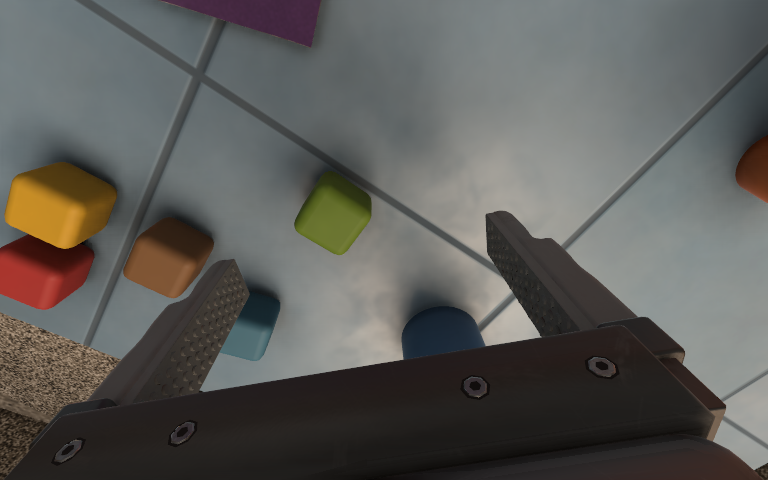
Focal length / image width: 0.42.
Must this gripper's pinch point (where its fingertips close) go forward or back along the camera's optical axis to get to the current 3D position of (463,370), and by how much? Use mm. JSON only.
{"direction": "back", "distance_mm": 92}

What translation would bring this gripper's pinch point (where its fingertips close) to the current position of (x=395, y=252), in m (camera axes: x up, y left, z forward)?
(-0.002, -0.017, 0.077)

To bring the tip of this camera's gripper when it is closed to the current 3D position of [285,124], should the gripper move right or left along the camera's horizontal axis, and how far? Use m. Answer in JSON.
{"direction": "left", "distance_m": 0.046}

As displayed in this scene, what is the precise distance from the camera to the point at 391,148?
0.198 m

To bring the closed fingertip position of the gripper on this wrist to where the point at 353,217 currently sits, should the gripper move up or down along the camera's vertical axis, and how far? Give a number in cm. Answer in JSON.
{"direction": "up", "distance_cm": 1.9}

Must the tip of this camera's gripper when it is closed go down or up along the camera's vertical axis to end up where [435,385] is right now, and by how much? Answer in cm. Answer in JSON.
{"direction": "down", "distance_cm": 1.8}

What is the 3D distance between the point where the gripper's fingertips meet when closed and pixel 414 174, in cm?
7.6

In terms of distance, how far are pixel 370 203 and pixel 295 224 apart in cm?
4.4

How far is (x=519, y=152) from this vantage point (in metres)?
0.202

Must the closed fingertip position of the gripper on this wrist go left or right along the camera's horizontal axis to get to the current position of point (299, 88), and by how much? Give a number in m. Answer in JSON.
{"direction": "left", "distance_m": 0.036}

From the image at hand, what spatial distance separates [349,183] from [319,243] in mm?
39

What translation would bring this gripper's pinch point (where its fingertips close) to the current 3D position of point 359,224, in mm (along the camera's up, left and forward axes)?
(15, 4, 30)

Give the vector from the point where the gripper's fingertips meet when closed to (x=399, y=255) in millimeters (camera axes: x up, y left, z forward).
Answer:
(-4, -20, 78)

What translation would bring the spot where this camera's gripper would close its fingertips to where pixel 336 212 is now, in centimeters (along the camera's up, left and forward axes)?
(2.1, 1.5, 2.7)

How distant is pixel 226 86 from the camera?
0.181 m

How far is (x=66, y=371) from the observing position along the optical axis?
1.231 m

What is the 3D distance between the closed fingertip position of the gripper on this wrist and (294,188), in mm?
81

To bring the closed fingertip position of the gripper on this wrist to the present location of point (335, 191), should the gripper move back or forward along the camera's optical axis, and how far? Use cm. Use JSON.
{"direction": "forward", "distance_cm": 2.4}

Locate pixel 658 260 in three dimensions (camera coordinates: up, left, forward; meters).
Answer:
(-0.014, -0.192, 0.238)

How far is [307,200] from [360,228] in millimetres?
32
